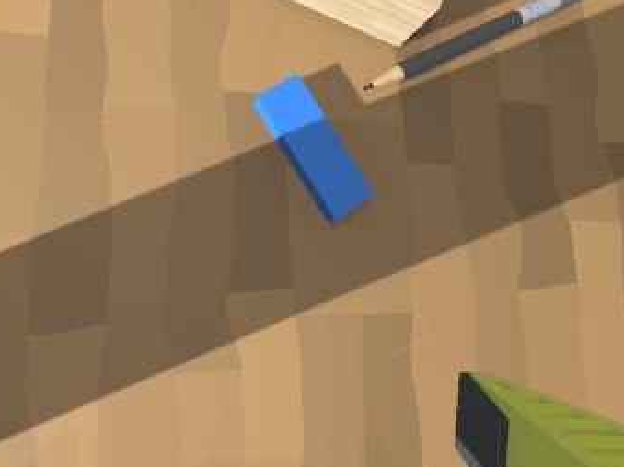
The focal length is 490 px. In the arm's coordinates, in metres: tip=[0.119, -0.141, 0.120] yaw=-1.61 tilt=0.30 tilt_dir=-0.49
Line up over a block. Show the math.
Block: at (313, 148)
Going straight down, the gripper lands at: (186, 320)
Error right in the picture ≈ 0.054 m
Error up in the picture ≈ 0.075 m
Picture right, in the arm's axes = (cos(yaw), sin(yaw)) = (cos(-1.61), sin(-1.61)) = (-0.039, -0.999)
Picture up, in the arm's axes = (-sin(yaw), cos(yaw)) = (0.999, -0.039)
Move = error right × picture right + error up × picture up = 0.054 × (-0.039, -0.999) + 0.075 × (0.999, -0.039) = (0.073, -0.057) m
New position = tip + move = (0.119, -0.141) + (0.073, -0.057) = (0.192, -0.198) m
Distance to move = √(0.073² + (-0.057)²) = 0.093 m
Lined up to begin with (within 0.02 m)? 0.093 ≥ 0.02, so no
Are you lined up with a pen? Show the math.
Pen: at (475, 37)
Going straight down, the gripper lands at: (186, 320)
Error right in the picture ≈ 0.138 m
Error up in the picture ≈ 0.135 m
Picture right, in the arm's axes = (cos(yaw), sin(yaw)) = (cos(-1.61), sin(-1.61)) = (-0.039, -0.999)
Picture up, in the arm's axes = (-sin(yaw), cos(yaw)) = (0.999, -0.039)
Move = error right × picture right + error up × picture up = 0.138 × (-0.039, -0.999) + 0.135 × (0.999, -0.039) = (0.129, -0.143) m
New position = tip + move = (0.119, -0.141) + (0.129, -0.143) = (0.248, -0.284) m
Distance to move = √(0.129² + (-0.143)²) = 0.193 m
Lined up (within 0.02 m)? 0.193 ≥ 0.02, so no
